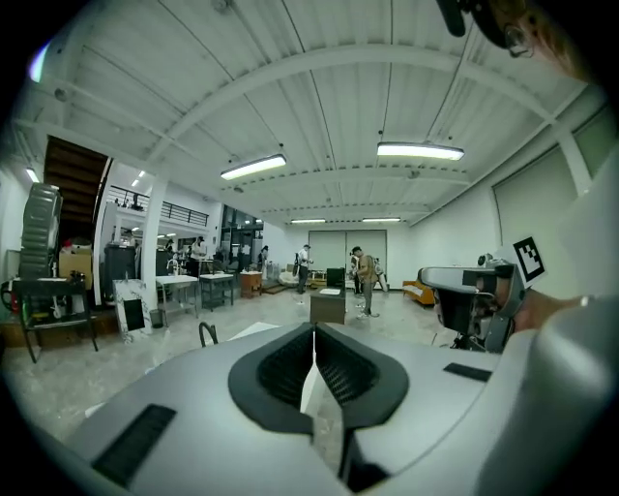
Distance of point (x=251, y=320) from the lens? Tell me briefly.
Somewhere near 2.63 metres.
depth of point (x=319, y=257)
Answer in a sentence.
Its depth is about 5.45 metres.
What depth does the camera see point (x=289, y=123) at? Tell me briefly.
1.48 metres or so.
How far into the scene is point (x=286, y=120), counting from the camera? Tell me briefly.
Close to 1.43 metres.
Estimate how far point (x=251, y=320) lies from point (x=421, y=329) in the physical scene. Tell me briefly.
~3.18 metres
